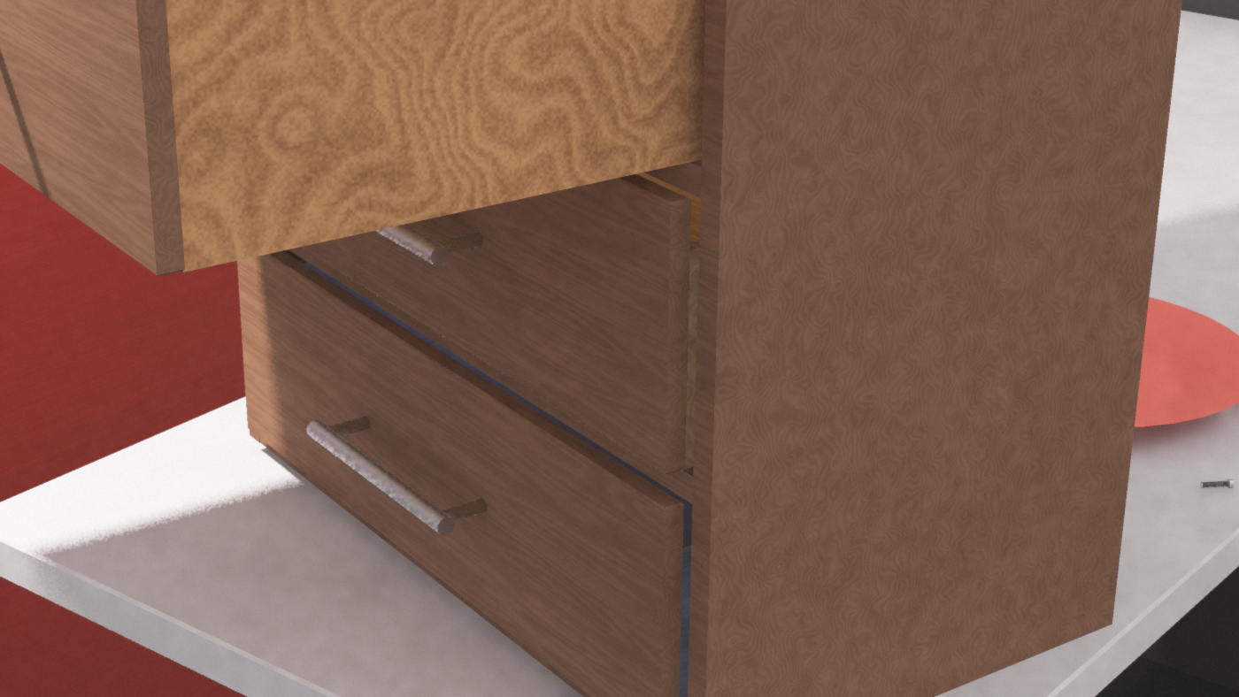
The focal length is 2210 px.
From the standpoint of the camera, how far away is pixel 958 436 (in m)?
1.150

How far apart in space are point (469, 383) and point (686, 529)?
0.676 ft

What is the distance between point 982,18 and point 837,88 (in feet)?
0.302

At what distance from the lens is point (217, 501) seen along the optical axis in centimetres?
141.5

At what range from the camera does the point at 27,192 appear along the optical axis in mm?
1813

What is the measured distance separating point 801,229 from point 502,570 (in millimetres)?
301

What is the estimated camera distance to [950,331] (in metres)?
1.119

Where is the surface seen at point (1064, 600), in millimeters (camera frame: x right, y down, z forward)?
(251, 142, 1249)

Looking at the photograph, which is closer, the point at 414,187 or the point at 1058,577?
the point at 414,187

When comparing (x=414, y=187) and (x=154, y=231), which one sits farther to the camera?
(x=414, y=187)

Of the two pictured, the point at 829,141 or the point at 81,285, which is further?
the point at 81,285

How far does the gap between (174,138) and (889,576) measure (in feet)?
1.564

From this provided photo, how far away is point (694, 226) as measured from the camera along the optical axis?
138.5cm

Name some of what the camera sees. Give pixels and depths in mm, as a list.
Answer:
- bolt (1218, 484): 1444 mm

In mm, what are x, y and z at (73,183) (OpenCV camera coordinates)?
(-228, -69, 924)

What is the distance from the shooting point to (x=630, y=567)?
111.2 cm

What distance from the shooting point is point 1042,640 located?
4.100 feet

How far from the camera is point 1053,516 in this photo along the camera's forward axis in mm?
1218
